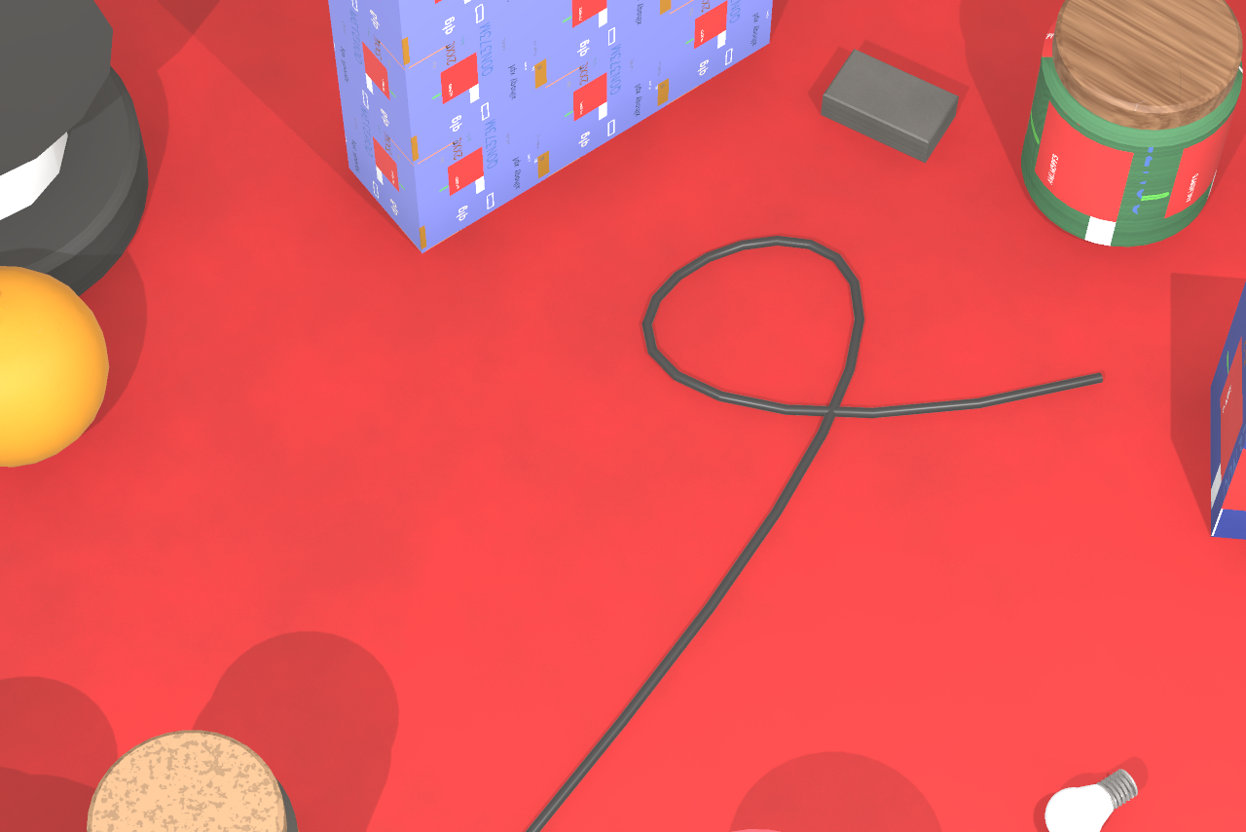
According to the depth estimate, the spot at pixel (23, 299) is 1.2 m from the camera.
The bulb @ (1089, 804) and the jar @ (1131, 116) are 0.3 m apart.
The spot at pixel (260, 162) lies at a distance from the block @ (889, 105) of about 0.3 m.
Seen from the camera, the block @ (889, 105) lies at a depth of 1.3 m.
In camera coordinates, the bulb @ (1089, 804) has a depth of 1.1 m.
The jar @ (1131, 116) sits 1.2 m from the camera.
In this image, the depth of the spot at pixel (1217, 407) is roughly 1.2 m.
